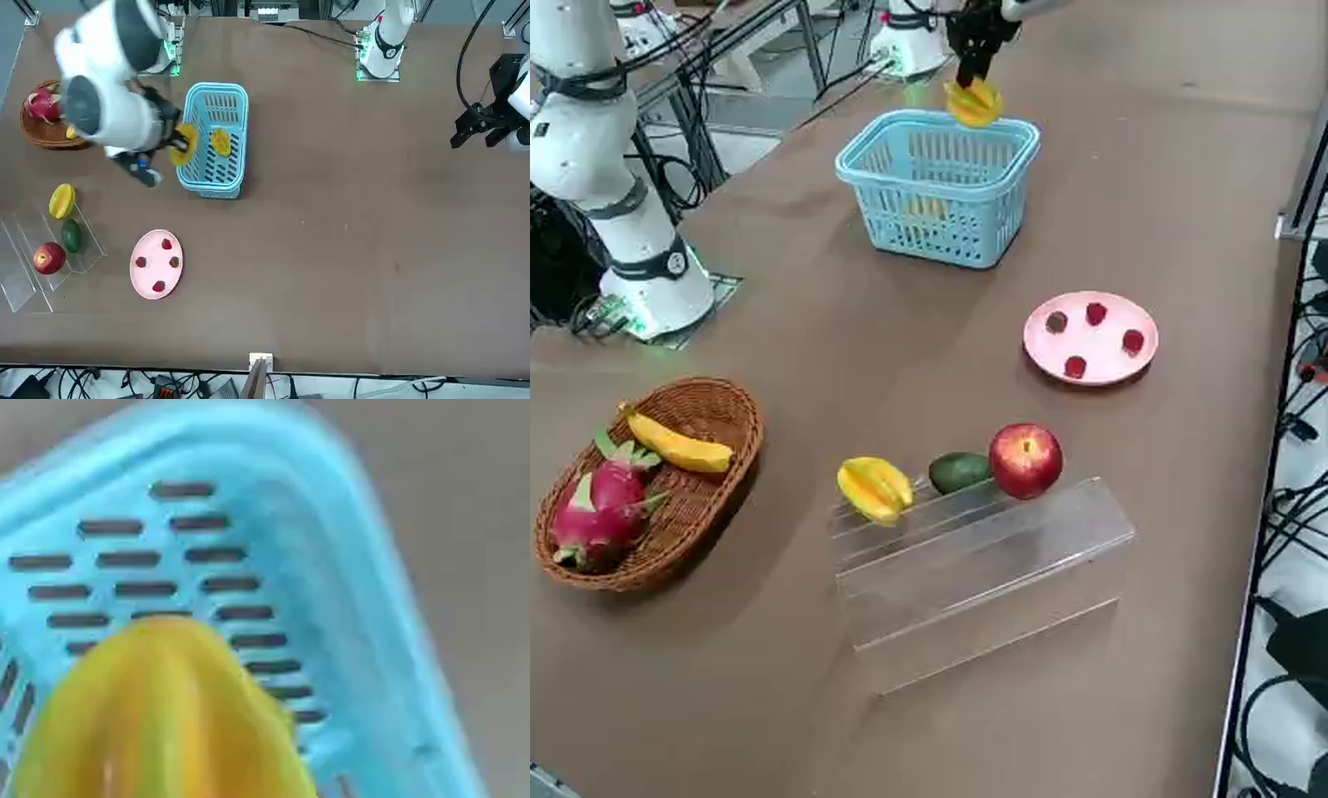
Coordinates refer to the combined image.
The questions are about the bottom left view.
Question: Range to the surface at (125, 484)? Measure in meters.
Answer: 0.247 m

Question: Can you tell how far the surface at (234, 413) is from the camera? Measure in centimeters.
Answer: 24.2 cm

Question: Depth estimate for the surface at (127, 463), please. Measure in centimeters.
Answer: 24.3 cm

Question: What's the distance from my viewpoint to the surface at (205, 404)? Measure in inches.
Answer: 9.5 in

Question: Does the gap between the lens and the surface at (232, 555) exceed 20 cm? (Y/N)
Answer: Y

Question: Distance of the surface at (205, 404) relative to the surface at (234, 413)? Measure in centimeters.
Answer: 1.0 cm

